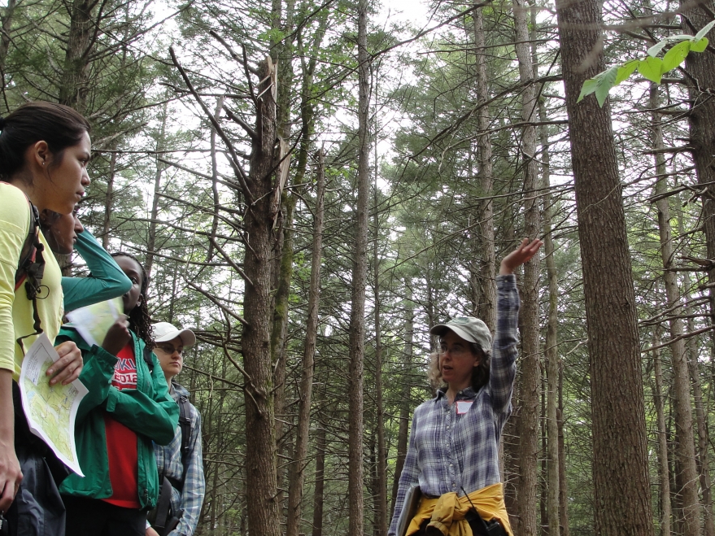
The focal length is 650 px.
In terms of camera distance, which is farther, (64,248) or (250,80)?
(250,80)

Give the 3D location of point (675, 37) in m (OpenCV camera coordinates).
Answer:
(0.94, -0.68, 1.91)

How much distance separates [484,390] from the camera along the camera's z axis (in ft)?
11.3

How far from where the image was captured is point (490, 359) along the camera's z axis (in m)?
3.37

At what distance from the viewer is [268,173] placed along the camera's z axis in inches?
205

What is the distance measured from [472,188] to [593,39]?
9.43m

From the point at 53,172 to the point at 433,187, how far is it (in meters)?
9.99

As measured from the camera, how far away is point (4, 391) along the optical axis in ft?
5.94

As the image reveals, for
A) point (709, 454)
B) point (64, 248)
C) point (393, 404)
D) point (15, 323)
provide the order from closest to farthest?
point (15, 323) < point (64, 248) < point (393, 404) < point (709, 454)

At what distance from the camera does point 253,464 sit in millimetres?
5259

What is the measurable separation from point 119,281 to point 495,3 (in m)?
5.71

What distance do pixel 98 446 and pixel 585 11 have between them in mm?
3971

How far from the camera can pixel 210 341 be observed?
5374mm

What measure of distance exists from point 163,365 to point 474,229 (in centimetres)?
989

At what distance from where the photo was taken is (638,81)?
21.0 ft

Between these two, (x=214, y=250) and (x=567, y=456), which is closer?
(x=214, y=250)

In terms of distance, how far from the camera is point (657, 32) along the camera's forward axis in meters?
6.50

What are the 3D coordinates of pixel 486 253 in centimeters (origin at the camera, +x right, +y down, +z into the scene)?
(229, -26, 1150)

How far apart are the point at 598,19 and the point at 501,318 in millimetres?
2672

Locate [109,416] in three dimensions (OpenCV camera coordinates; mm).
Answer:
(-1113, 668, 2985)

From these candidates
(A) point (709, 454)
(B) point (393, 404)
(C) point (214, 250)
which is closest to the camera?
(C) point (214, 250)

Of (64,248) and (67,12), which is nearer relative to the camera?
(64,248)

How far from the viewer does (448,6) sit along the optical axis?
5.19 m
